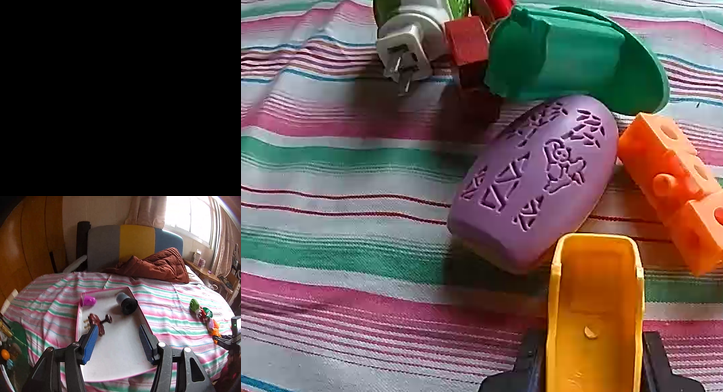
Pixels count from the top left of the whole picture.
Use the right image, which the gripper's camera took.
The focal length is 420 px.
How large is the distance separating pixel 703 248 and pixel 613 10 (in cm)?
17.0

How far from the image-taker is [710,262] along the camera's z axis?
117mm

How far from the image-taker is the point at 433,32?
176mm

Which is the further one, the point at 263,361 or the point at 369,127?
the point at 369,127

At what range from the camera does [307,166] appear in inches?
6.92

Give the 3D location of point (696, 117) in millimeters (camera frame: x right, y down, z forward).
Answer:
(97, -38, 171)

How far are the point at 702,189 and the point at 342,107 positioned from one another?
6.50 inches

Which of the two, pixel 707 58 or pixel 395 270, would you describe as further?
pixel 707 58

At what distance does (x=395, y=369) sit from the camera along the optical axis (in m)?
0.12

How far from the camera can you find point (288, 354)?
0.13 meters

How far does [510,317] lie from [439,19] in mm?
131

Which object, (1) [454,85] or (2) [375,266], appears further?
(1) [454,85]

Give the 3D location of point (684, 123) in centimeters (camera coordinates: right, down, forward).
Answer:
(8.9, -3.5, 16.9)

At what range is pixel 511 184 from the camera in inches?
5.02

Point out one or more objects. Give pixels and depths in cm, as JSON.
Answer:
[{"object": "green hat-shaped toy", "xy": [572, 59], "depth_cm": 14.5}, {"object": "green-white plug", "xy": [417, 5], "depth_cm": 17.3}]

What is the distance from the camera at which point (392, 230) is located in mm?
151

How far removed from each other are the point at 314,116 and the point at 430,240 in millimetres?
99

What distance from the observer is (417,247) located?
14.6cm
